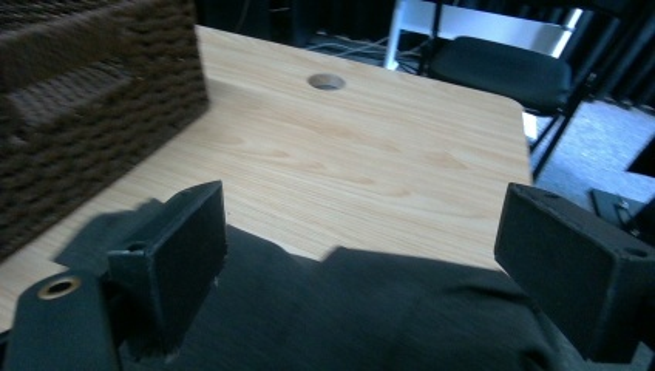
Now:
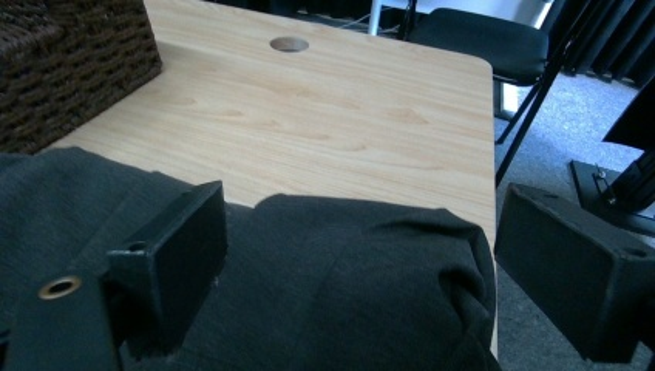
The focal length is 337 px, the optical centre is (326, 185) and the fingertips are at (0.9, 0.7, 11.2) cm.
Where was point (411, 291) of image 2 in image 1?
[489, 367]
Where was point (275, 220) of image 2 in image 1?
[340, 275]
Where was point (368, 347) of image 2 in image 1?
out of view
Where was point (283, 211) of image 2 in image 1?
[346, 266]
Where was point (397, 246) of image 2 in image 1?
[466, 314]
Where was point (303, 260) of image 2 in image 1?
[372, 321]
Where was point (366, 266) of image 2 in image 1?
[439, 335]
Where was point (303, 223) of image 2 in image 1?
[368, 281]
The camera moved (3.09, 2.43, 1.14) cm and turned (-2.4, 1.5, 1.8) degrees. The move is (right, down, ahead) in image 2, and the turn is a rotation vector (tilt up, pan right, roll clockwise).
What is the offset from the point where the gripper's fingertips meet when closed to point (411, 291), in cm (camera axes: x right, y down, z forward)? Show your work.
Same point in image 1: (489, 367)
Lens distortion: small
Corrected for the turn = (489, 367) rotated by (2.4, -1.5, -1.8) degrees = (480, 342)
Parallax in x = 480 - 411 = 69 px
Pixels from centre = 480 - 326 = 154 px
Depth = (focal length * move right - pixels from centre * move ahead) / parallax = (337 * 3.09 - 154 * 1.14) / 69 = (1041.33 - 175.56) / 69 = 865.77 / 69 = 12.5 cm
Right of the camera = (x - centre x) * depth / focal length = (411 - 326) * 12.5 / 337 = 3.2 cm
Down from the camera = (y - centre y) * depth / focal length = (291 - 185) * 12.5 / 337 = 3.9 cm
Offset = (right, down, depth) - fingertips = (3.2, 3.9, 12.5) - (0.9, 0.7, 11.2) = (2.3, 3.2, 1.3) cm
If I closed now, would that point be between the fingertips? no
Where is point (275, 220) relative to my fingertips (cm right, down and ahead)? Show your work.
Same point in image 1: (340, 275)
Lens distortion: small
Corrected for the turn = (340, 275) rotated by (2.4, -1.5, -1.8) degrees = (334, 260)
Parallax in x = 334 - 275 = 59 px
Pixels from centre = 334 - 326 = 8 px
Depth = (focal length * move right - pixels from centre * move ahead) / parallax = (337 * 3.09 - 8 * 1.14) / 59 = (1041.33 - 9.12) / 59 = 1032.21 / 59 = 17.5 cm
Right of the camera = (x - centre x) * depth / focal length = (275 - 326) * 17.5 / 337 = -2.6 cm
Down from the camera = (y - centre y) * depth / focal length = (220 - 185) * 17.5 / 337 = 1.8 cm
Offset = (right, down, depth) - fingertips = (-2.6, 1.8, 17.5) - (0.9, 0.7, 11.2) = (-3.5, 1.1, 6.3) cm
If I closed now, would that point be between the fingertips? no
